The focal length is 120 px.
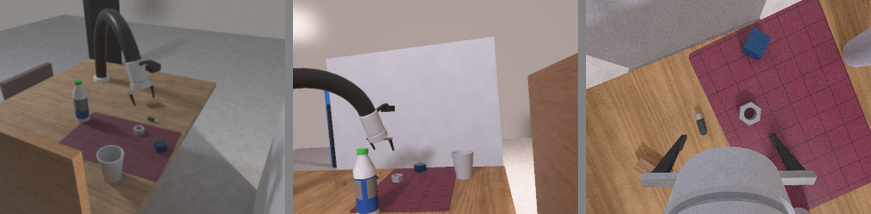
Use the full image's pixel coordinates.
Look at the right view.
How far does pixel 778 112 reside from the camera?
0.257 metres

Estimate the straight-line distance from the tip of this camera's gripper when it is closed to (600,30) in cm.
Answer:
75.5

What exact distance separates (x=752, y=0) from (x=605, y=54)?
2.840 ft

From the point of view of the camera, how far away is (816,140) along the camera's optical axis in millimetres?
261

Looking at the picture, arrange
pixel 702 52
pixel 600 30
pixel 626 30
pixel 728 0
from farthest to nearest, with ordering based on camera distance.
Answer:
pixel 728 0 > pixel 626 30 > pixel 600 30 > pixel 702 52

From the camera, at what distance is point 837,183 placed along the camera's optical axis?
10.52 inches

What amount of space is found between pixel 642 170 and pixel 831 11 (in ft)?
1.589

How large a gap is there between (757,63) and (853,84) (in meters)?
0.204

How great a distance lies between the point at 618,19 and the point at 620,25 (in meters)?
0.036

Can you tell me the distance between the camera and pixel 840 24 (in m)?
0.248

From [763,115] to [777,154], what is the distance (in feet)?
0.292

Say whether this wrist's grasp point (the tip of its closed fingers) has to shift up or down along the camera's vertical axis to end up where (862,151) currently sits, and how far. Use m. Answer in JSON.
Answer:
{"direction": "down", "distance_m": 0.062}

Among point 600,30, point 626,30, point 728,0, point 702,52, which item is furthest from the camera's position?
point 728,0

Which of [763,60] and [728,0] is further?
[728,0]

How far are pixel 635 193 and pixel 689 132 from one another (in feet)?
0.569

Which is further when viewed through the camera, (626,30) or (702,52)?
(626,30)

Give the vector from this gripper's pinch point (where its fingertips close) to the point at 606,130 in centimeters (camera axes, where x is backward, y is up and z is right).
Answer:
(-11.6, -1.6, -25.1)

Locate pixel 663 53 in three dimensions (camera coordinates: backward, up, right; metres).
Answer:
(-0.884, 0.381, -0.460)

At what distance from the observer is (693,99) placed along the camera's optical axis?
0.254 metres

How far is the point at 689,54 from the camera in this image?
24.8 centimetres

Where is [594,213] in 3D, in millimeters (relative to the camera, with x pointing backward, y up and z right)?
(-267, -228, -287)

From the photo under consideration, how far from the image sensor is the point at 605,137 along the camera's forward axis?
257mm

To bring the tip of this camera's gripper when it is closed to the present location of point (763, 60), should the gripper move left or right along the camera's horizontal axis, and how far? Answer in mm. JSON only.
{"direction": "right", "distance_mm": 71}

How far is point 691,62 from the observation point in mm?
249

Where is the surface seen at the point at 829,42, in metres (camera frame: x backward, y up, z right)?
(-0.249, 0.130, 0.201)

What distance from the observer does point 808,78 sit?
0.831 feet

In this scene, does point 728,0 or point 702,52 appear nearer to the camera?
point 702,52
